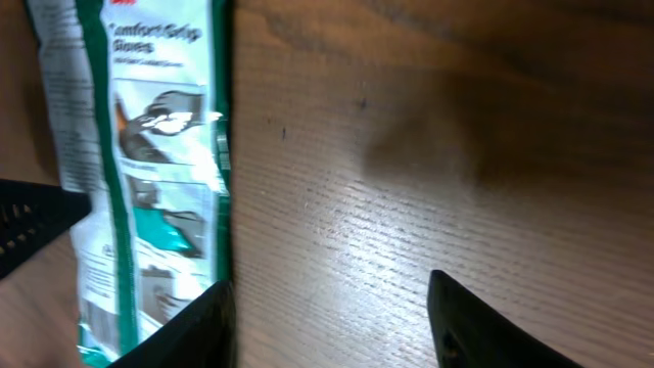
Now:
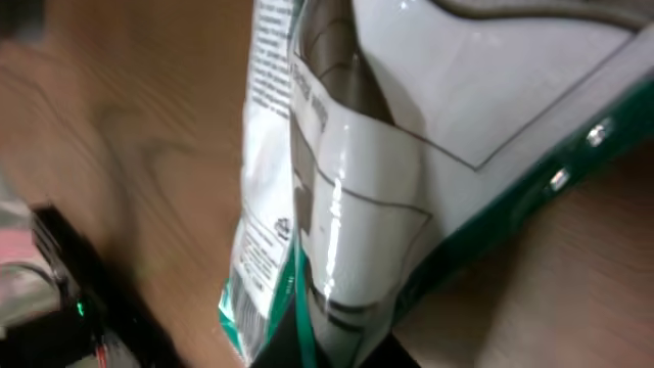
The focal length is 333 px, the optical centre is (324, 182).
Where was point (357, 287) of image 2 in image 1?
moved
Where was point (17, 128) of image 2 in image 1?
out of view
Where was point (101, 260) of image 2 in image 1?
out of view
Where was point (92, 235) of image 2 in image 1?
out of view
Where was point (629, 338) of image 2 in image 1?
out of view
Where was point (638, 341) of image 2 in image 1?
out of view
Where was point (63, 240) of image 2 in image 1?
out of view
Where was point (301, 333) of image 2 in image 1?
on the gripper
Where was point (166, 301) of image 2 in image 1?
out of view
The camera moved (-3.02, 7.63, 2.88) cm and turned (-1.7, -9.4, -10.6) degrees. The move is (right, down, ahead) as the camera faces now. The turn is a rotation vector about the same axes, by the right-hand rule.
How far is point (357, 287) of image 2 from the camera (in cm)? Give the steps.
In image 1: it moved, so can't triangulate
Depth by eye: about 7.0 cm
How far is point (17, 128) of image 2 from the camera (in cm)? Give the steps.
In image 1: out of view, so can't triangulate
Depth by eye: about 47.4 cm
